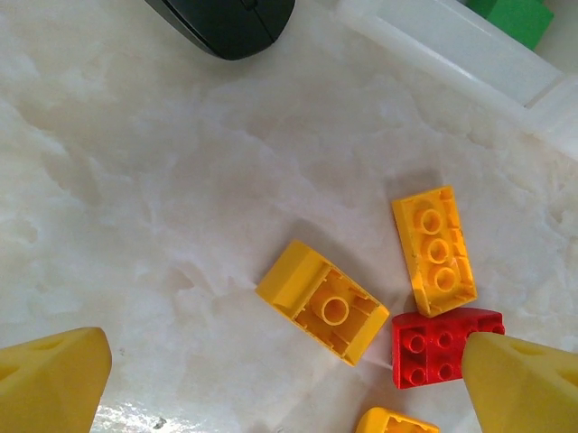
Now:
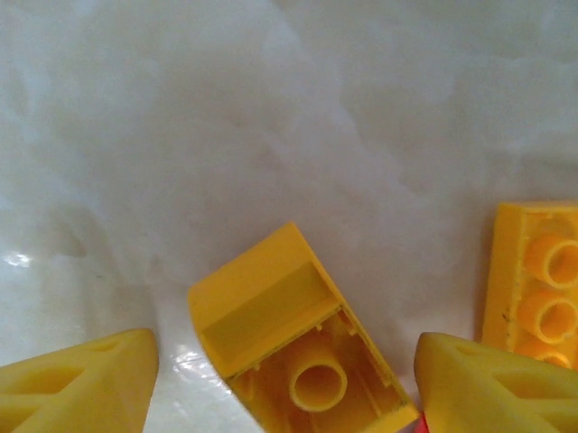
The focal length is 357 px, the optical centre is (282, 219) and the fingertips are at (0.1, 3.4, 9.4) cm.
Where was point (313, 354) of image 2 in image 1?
[327, 295]
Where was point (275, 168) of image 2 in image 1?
[279, 215]
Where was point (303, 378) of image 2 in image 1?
[327, 309]
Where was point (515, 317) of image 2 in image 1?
[417, 254]
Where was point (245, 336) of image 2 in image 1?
[294, 296]
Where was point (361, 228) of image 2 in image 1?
[330, 233]
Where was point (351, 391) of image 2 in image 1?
[351, 310]
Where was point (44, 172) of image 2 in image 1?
[164, 248]
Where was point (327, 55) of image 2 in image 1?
[289, 154]
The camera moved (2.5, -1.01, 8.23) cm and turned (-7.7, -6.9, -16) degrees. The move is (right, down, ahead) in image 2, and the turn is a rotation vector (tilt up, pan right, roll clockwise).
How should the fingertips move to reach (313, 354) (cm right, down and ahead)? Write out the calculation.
Same point in image 1: (327, 295)
Lens distortion: small
Corrected for the turn = (327, 295) rotated by (7.7, 6.9, 16) degrees = (353, 263)
Parallax in y = 263 - 354 = -91 px
Pixels from centre = 263 - 219 = 44 px
Depth = (focal length * move down - pixels from centre * move ahead) / parallax = (357 * (-1.01) - 44 * 8.23) / (-91) = (-360.57 - 362.12) / (-91) = -722.69 / (-91) = 7.9 cm
Right of the camera = (x - centre x) * depth / focal length = (313 - 282) * 7.9 / 357 = 0.7 cm
Down from the camera = (y - centre y) * depth / focal length = (354 - 219) * 7.9 / 357 = 3.0 cm
Offset = (right, down, depth) - fingertips = (0.7, 3.0, 7.9) - (0.1, 3.4, 9.4) = (0.6, -0.4, -1.5) cm
Between the fingers? yes
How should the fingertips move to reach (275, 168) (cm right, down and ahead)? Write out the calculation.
Same point in image 1: (279, 215)
Lens distortion: small
Corrected for the turn = (279, 215) rotated by (7.7, 6.9, 16) degrees = (330, 172)
Parallax in x = 330 - 275 = 55 px
Pixels from centre = 330 - 282 = 48 px
Depth = (focal length * move right - pixels from centre * move ahead) / parallax = (357 * 2.5 - 48 * 8.23) / 55 = (892.5 - 395.04) / 55 = 497.46 / 55 = 9.0 cm
Right of the camera = (x - centre x) * depth / focal length = (275 - 282) * 9.0 / 357 = -0.2 cm
Down from the camera = (y - centre y) * depth / focal length = (168 - 219) * 9.0 / 357 = -1.3 cm
Offset = (right, down, depth) - fingertips = (-0.2, -1.3, 9.0) - (0.1, 3.4, 9.4) = (-0.3, -4.7, -0.4) cm
Between the fingers? no
